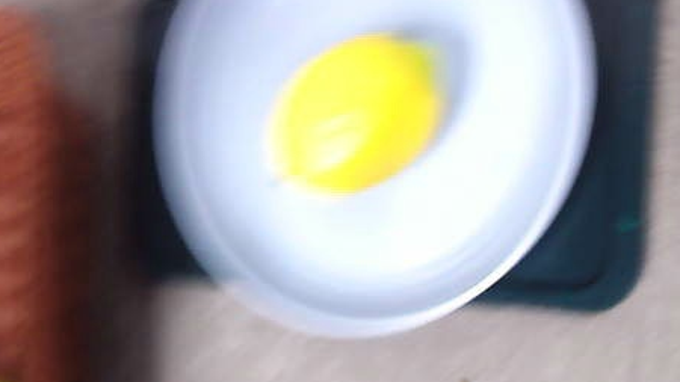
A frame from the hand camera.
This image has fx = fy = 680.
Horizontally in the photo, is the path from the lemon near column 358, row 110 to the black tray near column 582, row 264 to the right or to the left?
right
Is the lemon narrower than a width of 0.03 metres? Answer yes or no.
no
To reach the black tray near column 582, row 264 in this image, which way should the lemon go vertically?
down
